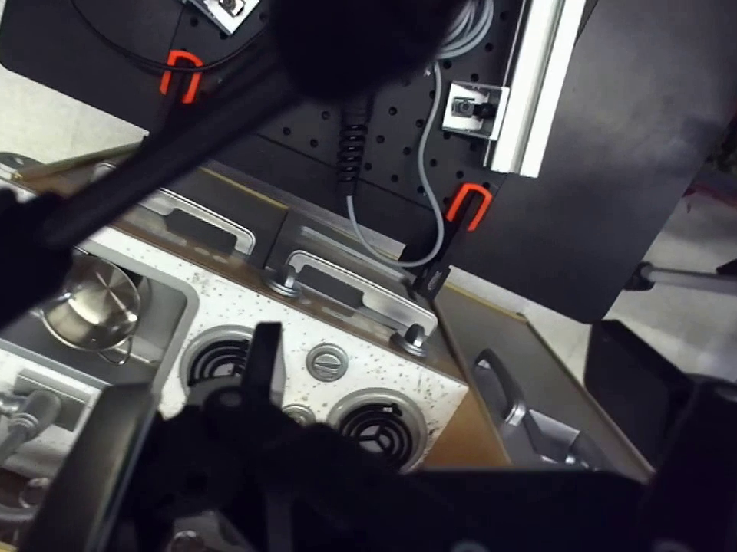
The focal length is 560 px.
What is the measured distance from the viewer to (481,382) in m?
0.789

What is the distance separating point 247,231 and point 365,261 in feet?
0.732

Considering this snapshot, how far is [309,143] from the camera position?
0.491 meters

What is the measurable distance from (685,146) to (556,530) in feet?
1.681

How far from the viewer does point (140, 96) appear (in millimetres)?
486

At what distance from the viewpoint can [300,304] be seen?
2.326 feet

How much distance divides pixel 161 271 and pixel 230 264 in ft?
0.291

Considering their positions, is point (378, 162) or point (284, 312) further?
point (284, 312)

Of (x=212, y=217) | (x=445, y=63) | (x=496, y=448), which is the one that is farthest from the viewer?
(x=212, y=217)

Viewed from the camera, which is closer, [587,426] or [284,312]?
[284,312]

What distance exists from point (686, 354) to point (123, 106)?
1353mm

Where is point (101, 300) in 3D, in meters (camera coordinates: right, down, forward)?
(-0.338, 0.032, 0.698)

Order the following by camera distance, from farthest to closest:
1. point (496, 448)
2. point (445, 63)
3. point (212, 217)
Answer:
point (212, 217)
point (496, 448)
point (445, 63)

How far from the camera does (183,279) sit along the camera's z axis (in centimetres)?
67.0

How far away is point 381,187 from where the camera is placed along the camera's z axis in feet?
1.644

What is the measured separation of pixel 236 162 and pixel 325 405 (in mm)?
356

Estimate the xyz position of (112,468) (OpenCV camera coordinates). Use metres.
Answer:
(-0.041, 0.031, 0.088)

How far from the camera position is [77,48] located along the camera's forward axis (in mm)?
471

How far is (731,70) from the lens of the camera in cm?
48.5

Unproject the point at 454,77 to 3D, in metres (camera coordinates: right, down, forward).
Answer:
(0.071, -0.165, 0.471)

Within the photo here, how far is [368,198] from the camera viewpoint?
0.506 m

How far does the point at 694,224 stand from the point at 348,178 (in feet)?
3.534

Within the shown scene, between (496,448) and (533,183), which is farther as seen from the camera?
(496,448)
